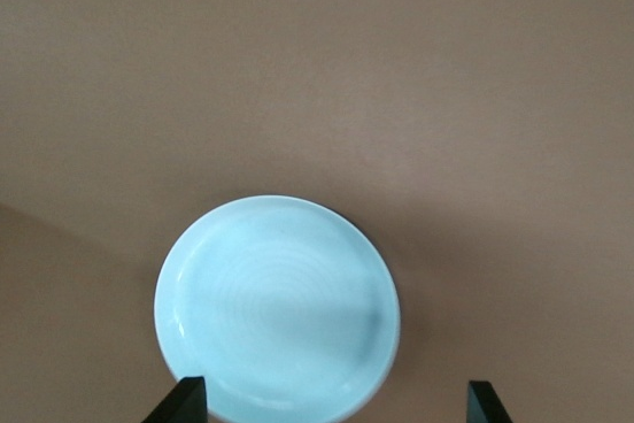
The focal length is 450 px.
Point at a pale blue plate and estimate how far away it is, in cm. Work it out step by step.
Pixel: (277, 299)
Endpoints: (189, 227), (367, 400)
Size in the image = √((367 - 189)² + (400 - 227)²) = 248 px
Physical size ≈ 18.9 cm
Depth = focal length · physical size / size in the image = 450 · 18.9 / 248 = 34.3 cm
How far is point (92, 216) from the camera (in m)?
0.344
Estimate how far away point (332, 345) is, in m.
0.345
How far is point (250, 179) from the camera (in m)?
0.334
